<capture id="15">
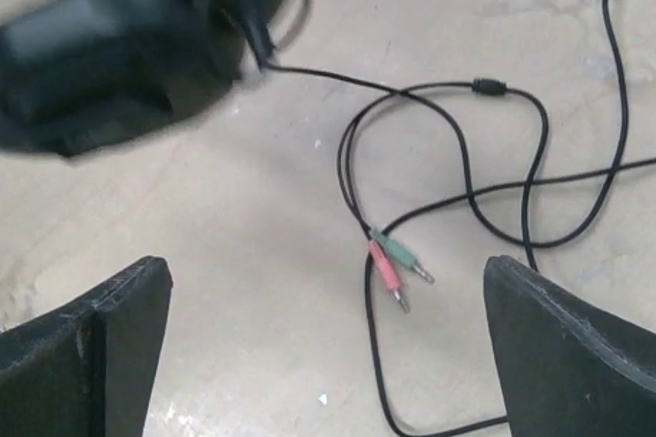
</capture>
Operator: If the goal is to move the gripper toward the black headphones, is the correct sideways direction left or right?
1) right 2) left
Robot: 2
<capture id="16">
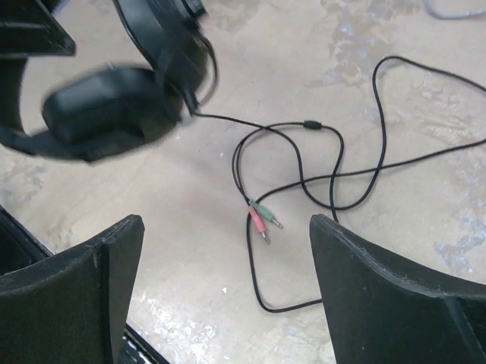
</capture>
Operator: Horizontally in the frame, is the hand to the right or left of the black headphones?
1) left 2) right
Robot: 2
